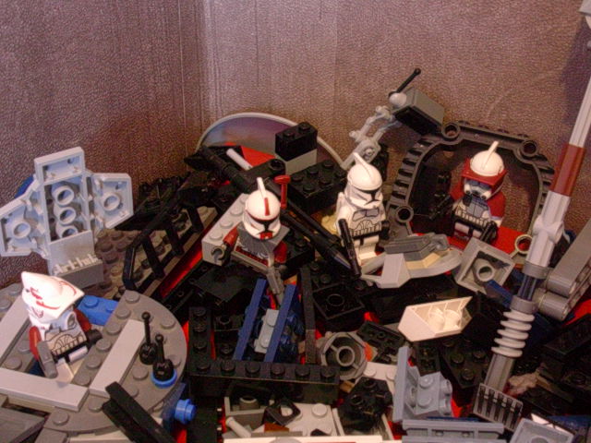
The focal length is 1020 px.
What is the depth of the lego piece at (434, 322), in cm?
34.8
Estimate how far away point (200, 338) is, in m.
0.343
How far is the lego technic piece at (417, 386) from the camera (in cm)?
34.7
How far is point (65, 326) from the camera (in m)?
0.309
